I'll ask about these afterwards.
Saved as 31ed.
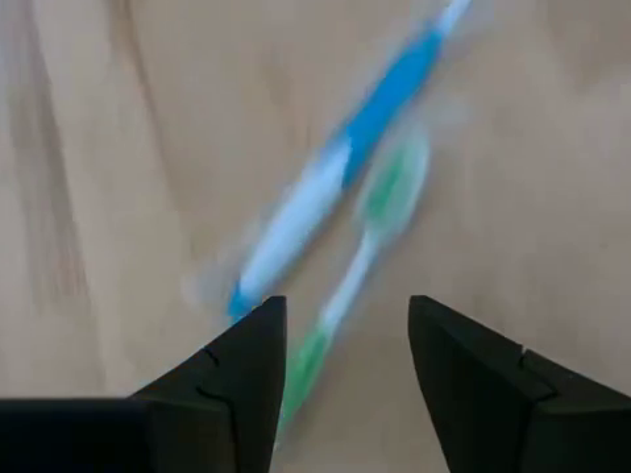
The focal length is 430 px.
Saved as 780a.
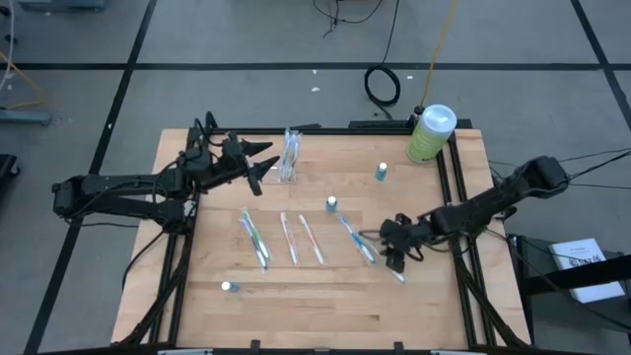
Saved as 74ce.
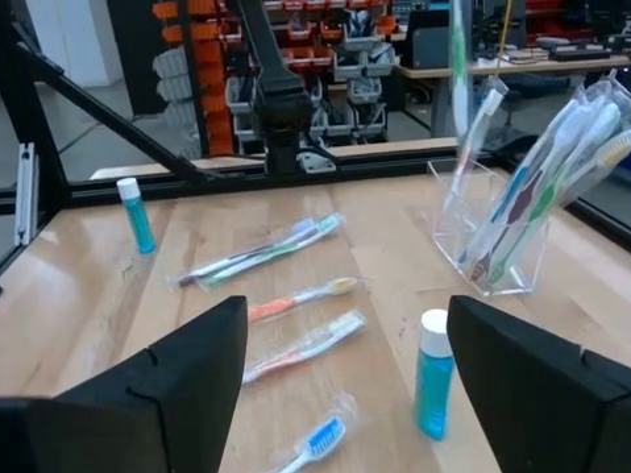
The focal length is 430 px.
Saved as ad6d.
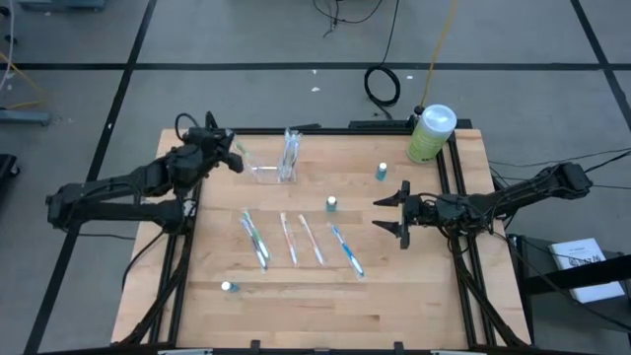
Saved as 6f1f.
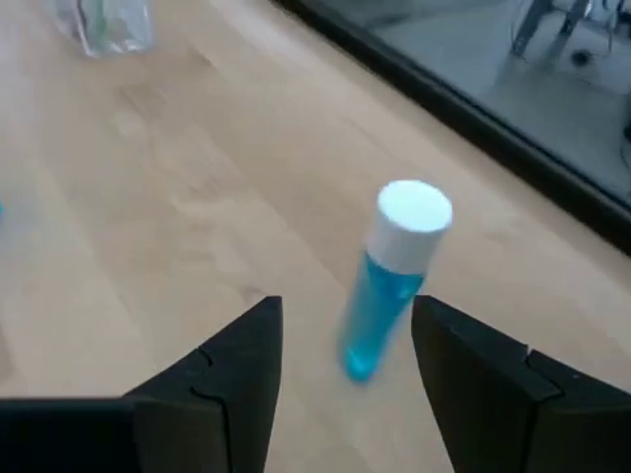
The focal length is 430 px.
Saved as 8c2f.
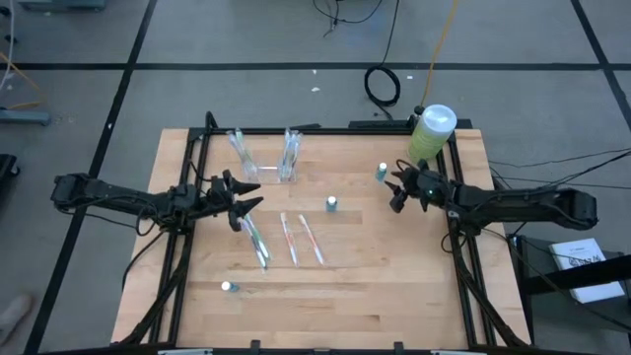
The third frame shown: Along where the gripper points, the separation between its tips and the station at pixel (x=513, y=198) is 27.8 centimeters.
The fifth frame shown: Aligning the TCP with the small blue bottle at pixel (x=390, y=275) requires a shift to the right.
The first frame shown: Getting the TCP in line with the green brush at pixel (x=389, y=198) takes 1.7 centimeters right and 1.8 centimeters up.
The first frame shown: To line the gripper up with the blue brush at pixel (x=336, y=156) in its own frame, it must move 3.0 centimeters up.
